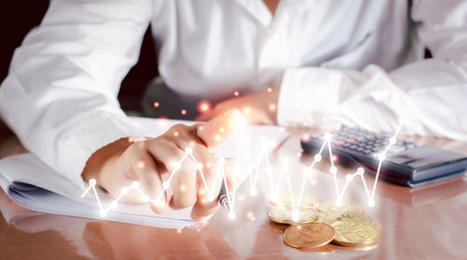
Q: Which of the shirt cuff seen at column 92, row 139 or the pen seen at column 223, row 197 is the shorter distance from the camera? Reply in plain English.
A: In the comparison between the shirt cuff seen at column 92, row 139 and the pen seen at column 223, row 197, the closer to the camera is the pen.
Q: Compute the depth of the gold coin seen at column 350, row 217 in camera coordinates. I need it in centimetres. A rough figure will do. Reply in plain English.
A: From the lens, the gold coin seen at column 350, row 217 is about 48 centimetres away.
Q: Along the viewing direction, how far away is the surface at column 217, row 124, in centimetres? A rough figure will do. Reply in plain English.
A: Seen from the camera, the surface at column 217, row 124 lies at a depth of 47 centimetres.
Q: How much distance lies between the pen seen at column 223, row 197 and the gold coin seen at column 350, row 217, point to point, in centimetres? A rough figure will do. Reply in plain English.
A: Going straight from the pen seen at column 223, row 197 to the gold coin seen at column 350, row 217 covers 10 centimetres.
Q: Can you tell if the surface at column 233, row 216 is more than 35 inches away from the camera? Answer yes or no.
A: no
